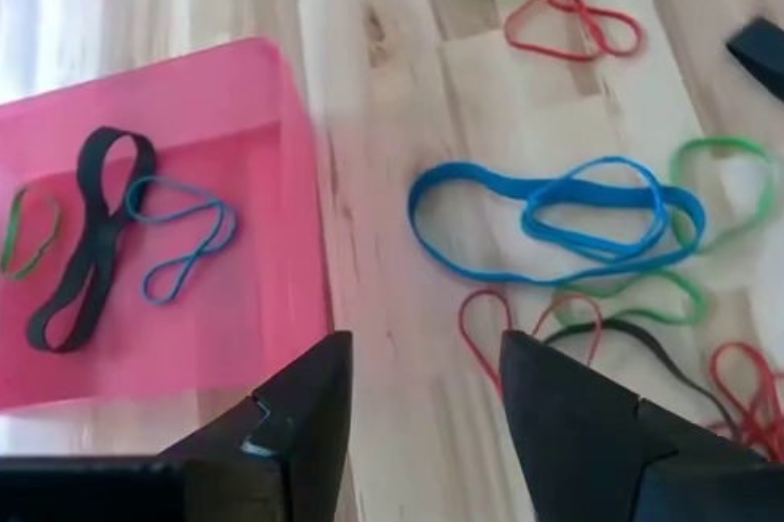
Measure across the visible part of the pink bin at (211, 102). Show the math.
True span ≈ 18.8 cm
Opposite edges: (74, 86), (106, 396)
Apparent span = √((106 - 74)² + (396 - 86)²) = 312 px
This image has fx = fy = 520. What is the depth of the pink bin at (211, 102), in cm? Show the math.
Distance from the camera = focal length · true span / apparent span = 520 · 18.8 / 312 = 31.3 cm
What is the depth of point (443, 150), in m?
0.31
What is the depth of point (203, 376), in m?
0.30
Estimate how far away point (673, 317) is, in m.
0.26
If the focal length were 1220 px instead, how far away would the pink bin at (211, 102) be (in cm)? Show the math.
Distance from the camera = focal length · true span / apparent span = 1220 · 18.8 / 312 = 73.5 cm
